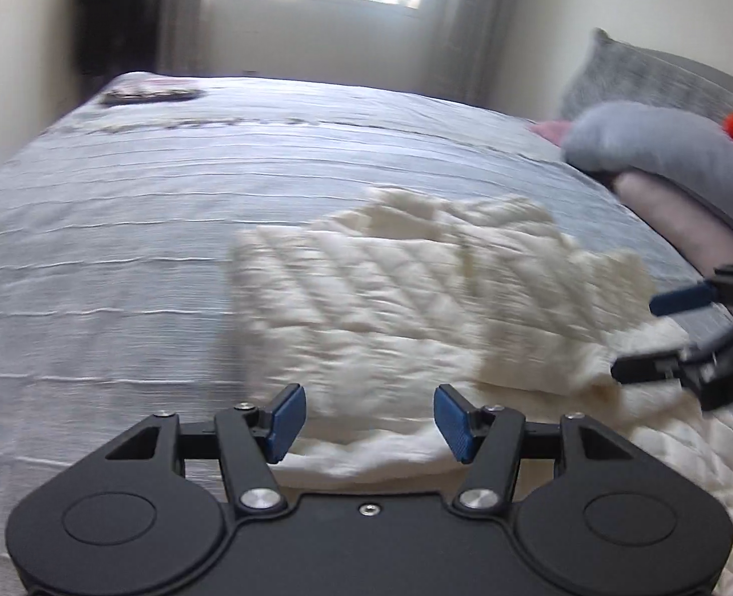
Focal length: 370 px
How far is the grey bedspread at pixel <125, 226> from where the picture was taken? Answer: approx. 34.9 centimeters
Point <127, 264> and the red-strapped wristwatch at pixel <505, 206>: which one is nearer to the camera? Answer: not in view
